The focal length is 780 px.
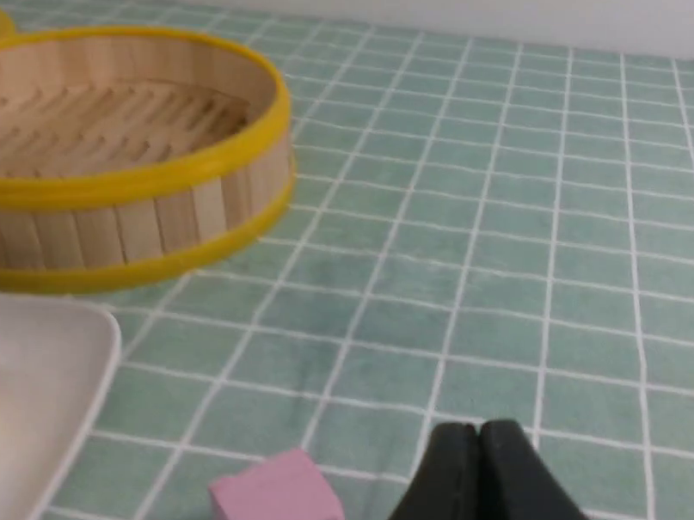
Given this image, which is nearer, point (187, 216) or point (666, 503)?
point (666, 503)

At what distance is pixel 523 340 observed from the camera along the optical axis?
0.398 m

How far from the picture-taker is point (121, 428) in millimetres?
350

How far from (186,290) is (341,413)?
0.418ft

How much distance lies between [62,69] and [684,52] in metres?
0.573

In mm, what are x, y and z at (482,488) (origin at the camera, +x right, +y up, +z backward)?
(16, -28, -92)

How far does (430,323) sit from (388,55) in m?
0.415

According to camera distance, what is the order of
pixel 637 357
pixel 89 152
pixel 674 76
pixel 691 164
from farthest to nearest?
pixel 674 76 → pixel 691 164 → pixel 89 152 → pixel 637 357

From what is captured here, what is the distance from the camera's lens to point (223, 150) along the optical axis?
43.0 cm

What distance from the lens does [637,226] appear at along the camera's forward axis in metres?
0.497

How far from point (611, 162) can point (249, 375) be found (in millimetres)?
342

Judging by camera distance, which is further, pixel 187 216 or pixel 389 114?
pixel 389 114

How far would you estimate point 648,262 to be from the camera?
18.16 inches

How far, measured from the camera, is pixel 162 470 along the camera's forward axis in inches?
12.96

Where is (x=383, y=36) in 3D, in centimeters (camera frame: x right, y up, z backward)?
(3.7, 22.8, -80.4)

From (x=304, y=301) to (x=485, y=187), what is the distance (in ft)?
0.584

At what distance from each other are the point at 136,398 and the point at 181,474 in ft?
0.175

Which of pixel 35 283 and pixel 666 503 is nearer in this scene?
pixel 666 503

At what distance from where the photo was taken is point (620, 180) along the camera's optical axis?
1.802ft

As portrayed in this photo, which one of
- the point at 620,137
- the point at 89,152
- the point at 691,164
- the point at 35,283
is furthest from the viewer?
the point at 620,137

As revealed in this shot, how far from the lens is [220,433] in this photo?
0.346 metres

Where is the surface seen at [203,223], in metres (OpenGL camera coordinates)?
(-0.078, 0.020, -0.442)

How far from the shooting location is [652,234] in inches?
19.25
